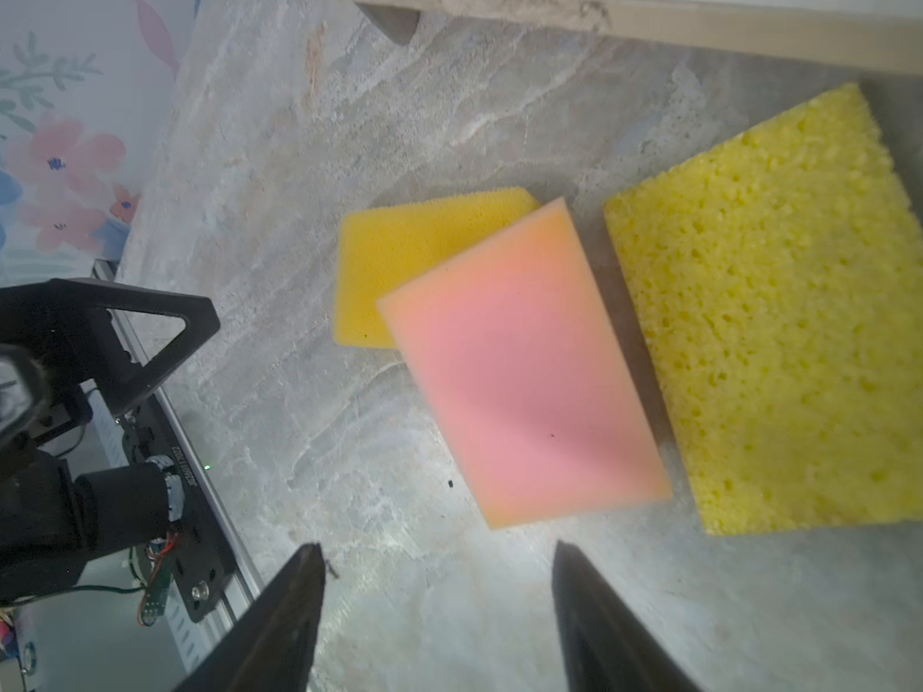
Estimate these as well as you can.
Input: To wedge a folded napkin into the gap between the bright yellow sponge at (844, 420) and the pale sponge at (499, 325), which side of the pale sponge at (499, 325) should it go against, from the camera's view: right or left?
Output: right
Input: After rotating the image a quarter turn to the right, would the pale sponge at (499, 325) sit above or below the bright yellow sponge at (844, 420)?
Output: above
